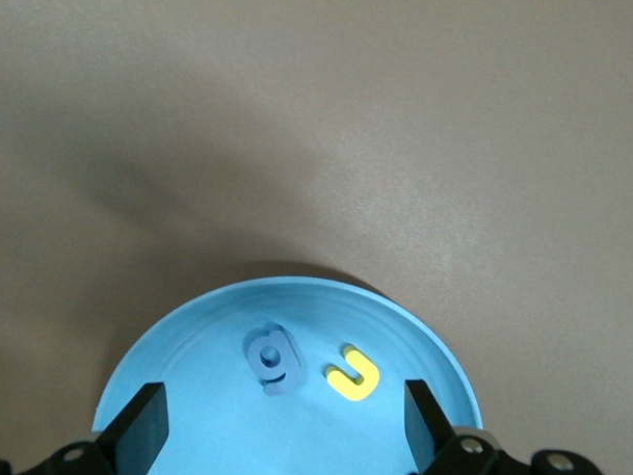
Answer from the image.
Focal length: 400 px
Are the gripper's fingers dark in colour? Yes, they are dark.
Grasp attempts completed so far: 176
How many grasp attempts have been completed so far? 176 grasp attempts
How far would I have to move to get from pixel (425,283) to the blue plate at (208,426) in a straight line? Roughly 14.0 cm.
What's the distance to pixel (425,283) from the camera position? It's about 21.5 cm away.
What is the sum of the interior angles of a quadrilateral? The interior angles of a quadrilateral sum to 360 degrees.
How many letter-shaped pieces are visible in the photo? There are two letter-shaped pieces visible.
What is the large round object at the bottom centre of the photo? A light blue plate
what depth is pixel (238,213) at Pixel (238,213) sits about 20.5 cm away.
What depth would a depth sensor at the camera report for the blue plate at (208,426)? 21.4 cm or so.
